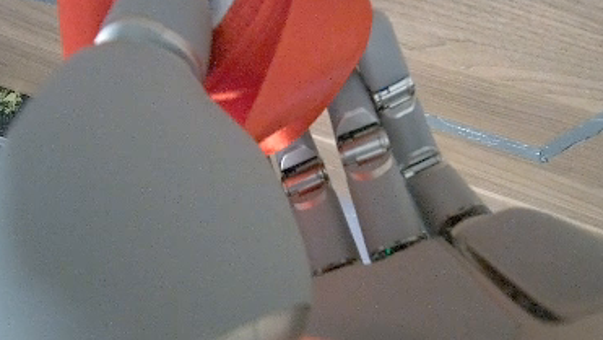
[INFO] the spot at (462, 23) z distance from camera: 250 mm
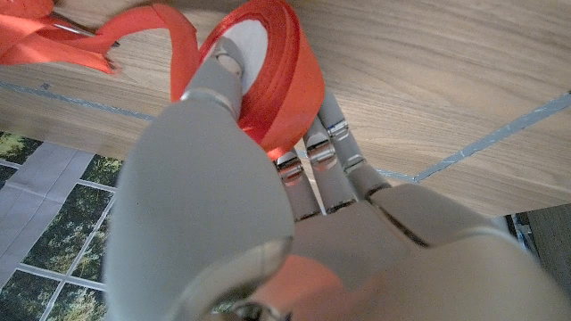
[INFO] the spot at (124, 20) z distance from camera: 186 mm
